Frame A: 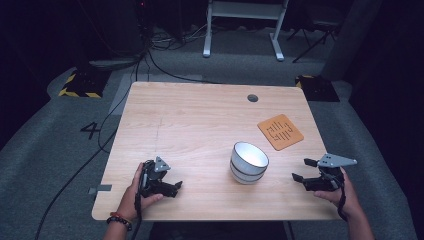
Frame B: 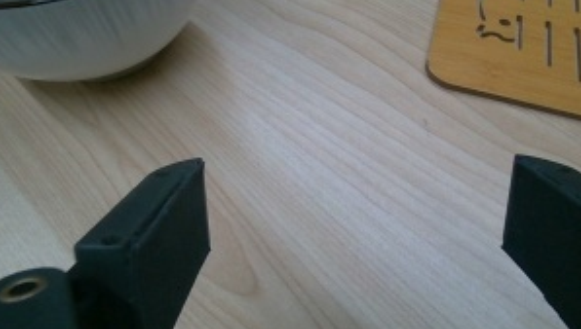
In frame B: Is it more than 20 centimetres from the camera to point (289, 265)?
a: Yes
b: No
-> b
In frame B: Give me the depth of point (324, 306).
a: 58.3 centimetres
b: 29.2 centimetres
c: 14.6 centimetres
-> c
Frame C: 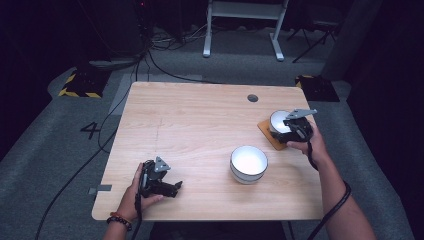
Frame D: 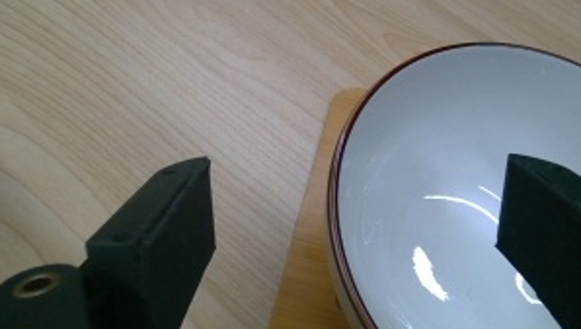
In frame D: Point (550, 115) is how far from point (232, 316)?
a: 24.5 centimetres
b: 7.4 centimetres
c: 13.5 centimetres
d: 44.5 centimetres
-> c
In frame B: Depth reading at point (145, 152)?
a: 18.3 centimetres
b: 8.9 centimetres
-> a
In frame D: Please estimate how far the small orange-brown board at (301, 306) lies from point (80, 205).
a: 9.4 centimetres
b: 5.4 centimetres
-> a
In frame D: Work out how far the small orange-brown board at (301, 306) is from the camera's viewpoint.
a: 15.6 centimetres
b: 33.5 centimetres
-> a
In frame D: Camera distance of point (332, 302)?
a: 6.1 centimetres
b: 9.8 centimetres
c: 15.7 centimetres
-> c
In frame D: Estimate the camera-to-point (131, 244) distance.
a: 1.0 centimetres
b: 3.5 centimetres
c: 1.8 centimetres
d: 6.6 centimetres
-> d
